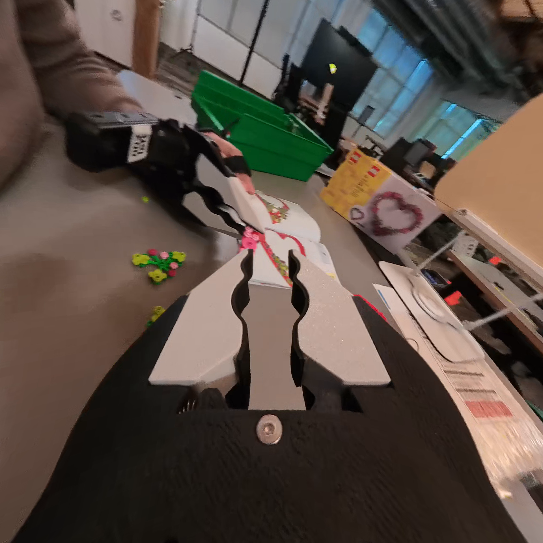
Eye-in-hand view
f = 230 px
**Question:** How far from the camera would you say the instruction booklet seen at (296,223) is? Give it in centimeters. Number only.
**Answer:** 41.8

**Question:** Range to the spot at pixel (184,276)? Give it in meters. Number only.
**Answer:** 0.245

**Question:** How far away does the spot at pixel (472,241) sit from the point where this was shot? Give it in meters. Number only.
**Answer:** 3.482

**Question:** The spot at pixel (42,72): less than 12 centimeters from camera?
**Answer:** no

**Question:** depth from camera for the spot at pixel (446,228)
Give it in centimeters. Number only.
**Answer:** 459.6

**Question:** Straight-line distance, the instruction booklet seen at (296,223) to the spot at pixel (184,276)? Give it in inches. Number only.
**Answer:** 9.5

